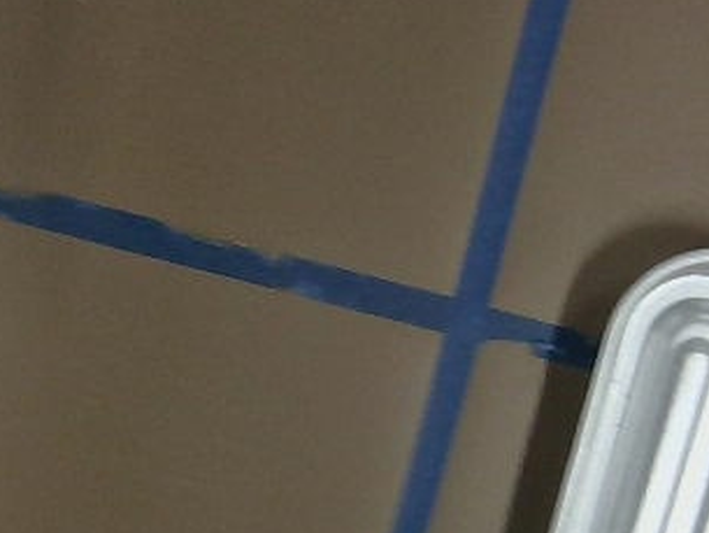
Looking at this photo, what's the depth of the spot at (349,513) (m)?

It's roughly 0.296 m from the lens.

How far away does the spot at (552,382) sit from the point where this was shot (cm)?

Close to 29.2 cm.

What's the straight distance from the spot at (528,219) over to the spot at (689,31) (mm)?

62 mm

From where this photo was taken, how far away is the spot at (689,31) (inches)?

Looks like 10.9 in.

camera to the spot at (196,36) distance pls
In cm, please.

27.4 cm, roughly.

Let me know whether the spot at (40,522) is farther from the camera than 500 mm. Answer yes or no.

No

